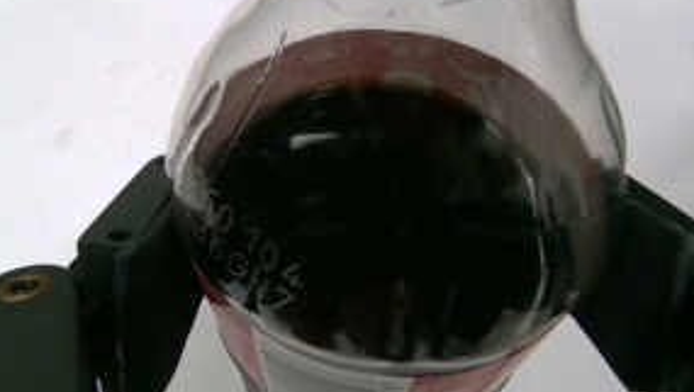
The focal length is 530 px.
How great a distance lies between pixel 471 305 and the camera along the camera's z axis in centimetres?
7.1

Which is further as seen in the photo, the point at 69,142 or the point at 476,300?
the point at 69,142

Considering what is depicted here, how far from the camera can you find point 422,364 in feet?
0.238

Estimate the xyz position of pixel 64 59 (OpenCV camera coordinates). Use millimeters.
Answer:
(-151, -73, 274)

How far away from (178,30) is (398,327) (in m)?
0.268

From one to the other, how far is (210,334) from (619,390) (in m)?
0.155

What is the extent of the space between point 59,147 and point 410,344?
8.97 inches

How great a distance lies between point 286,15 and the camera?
2.73 inches

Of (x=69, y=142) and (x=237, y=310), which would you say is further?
(x=69, y=142)

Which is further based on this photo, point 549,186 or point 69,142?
point 69,142

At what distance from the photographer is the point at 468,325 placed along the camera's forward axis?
0.072 metres

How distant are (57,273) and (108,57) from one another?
9.33 inches

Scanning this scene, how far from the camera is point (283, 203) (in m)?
0.071

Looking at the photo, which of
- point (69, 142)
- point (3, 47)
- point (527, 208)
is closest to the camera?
point (527, 208)

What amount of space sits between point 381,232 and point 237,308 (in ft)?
0.082

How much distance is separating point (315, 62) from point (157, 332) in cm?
4.7

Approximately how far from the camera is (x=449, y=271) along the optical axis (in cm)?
7.0

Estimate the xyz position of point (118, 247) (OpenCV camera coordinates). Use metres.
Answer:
(-0.033, 0.007, 0.075)

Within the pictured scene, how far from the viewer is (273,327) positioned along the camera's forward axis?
0.075 m

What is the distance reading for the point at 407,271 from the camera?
70 mm

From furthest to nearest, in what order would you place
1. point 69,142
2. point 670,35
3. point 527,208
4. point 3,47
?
point 670,35 > point 3,47 > point 69,142 > point 527,208

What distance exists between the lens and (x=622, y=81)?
0.966ft

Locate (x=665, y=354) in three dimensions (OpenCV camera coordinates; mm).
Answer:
(48, 24, 81)
